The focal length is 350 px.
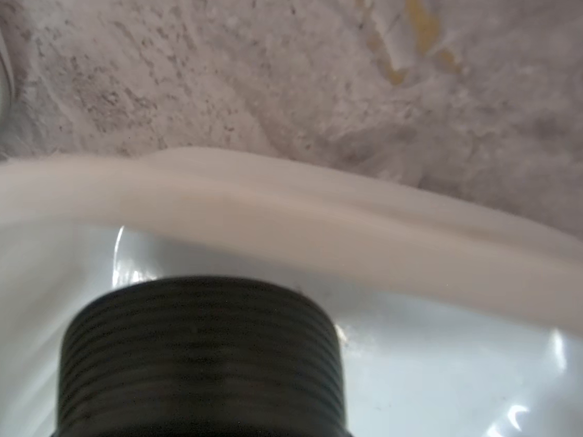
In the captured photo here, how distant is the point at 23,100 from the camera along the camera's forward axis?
0.087 meters

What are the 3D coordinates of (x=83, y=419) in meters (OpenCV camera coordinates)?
(-0.033, 0.031, 0.049)

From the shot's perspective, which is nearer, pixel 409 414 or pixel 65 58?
pixel 65 58

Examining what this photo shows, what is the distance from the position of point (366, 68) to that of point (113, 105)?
0.065 m

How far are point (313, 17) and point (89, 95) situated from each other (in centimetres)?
6.1

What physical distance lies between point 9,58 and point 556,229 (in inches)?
5.83

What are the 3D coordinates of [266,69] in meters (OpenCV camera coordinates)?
(-0.007, -0.034, 0.088)

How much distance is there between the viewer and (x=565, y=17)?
88mm

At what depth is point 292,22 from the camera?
8.5 cm

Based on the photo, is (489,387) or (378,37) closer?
(378,37)

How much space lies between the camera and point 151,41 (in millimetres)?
84

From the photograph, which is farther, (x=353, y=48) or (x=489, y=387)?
(x=489, y=387)

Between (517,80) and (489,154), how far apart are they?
0.050 ft

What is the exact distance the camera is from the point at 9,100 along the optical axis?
0.262 feet

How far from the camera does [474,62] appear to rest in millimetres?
90

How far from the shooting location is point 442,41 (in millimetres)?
88

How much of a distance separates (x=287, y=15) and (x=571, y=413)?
0.117 meters

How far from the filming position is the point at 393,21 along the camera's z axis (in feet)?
0.282

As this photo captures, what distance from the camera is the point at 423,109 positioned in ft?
0.305

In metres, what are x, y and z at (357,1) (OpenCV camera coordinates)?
(0.013, -0.044, 0.084)
